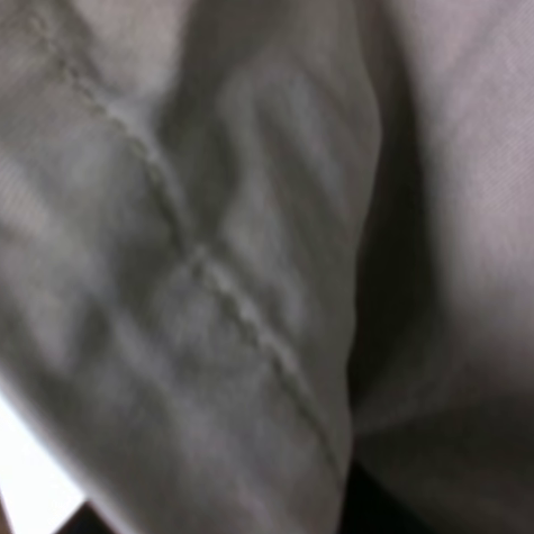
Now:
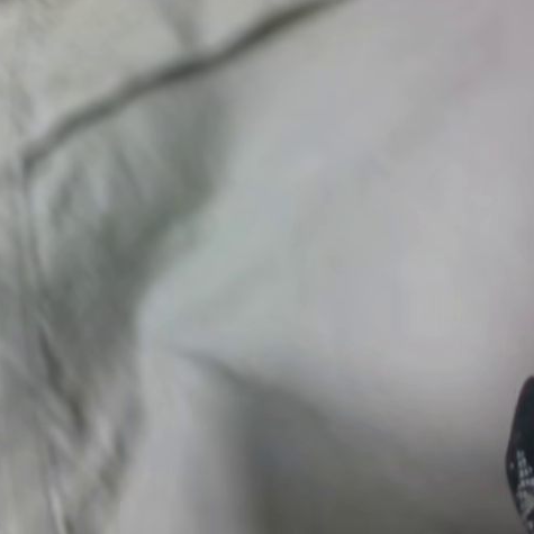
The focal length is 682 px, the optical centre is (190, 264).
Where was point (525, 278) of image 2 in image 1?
out of view
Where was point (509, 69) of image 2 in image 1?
out of view
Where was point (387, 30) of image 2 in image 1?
out of view
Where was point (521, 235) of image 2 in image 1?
out of view
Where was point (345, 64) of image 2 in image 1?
out of view
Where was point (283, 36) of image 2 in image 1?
out of view
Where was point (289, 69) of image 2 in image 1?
out of view
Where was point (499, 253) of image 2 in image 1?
out of view
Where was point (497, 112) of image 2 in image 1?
out of view
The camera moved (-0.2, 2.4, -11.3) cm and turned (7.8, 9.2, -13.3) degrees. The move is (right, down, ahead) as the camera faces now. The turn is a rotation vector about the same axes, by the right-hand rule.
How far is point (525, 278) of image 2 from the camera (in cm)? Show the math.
Match in image 1: out of view, so can't triangulate
Estimated depth ~ 26.4 cm
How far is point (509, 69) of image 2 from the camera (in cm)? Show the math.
Match in image 1: out of view, so can't triangulate
Estimated depth ~ 26.4 cm
